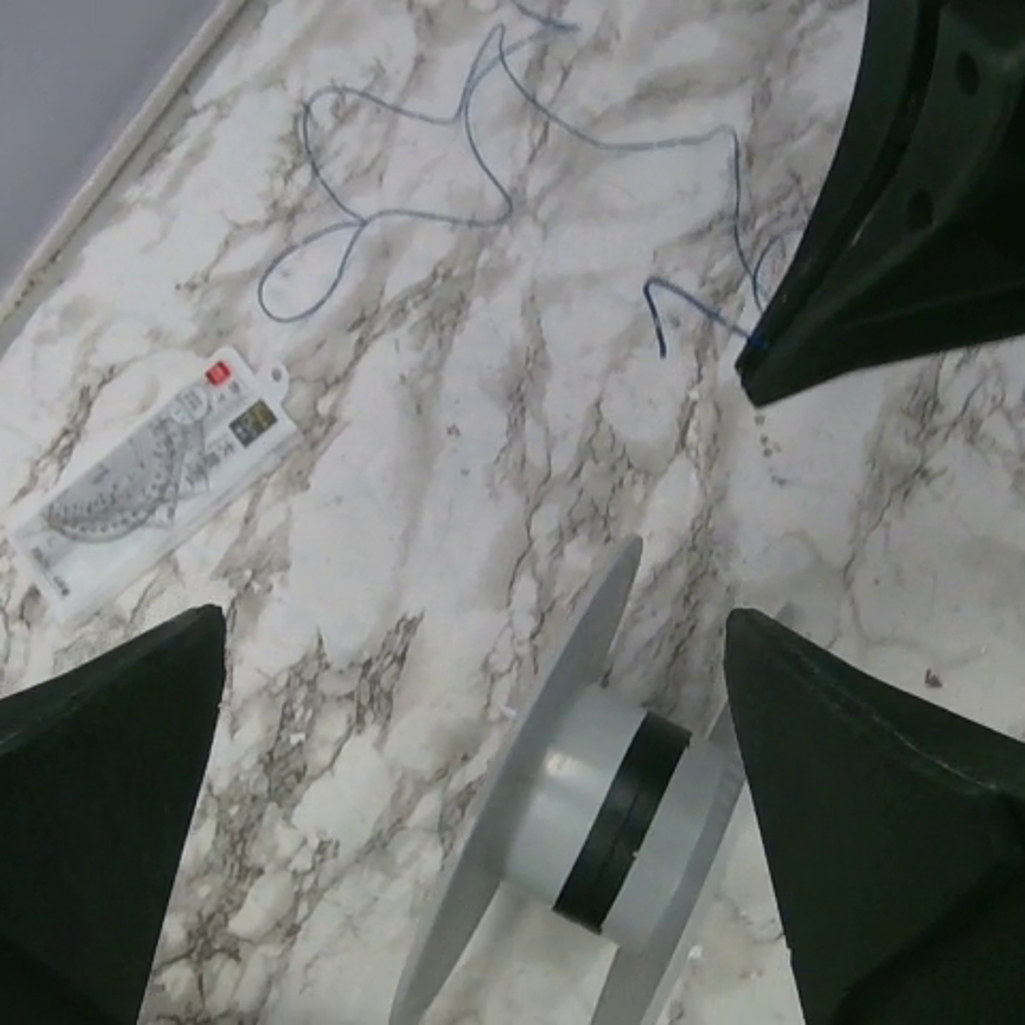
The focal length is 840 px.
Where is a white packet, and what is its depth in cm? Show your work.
Pixel: (221, 432)
Endpoints: (39, 585), (285, 376)
Size in pixels = √((285 − 39)² + (585 − 376)²) = 323 px
Physical size ≈ 18.7 cm
Distance from the camera = focal length × physical size ÷ size in pixels = 840 × 18.7 ÷ 323 = 48.6 cm
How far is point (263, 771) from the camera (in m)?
0.439
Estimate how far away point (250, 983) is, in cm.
41.3
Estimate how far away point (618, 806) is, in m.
0.277
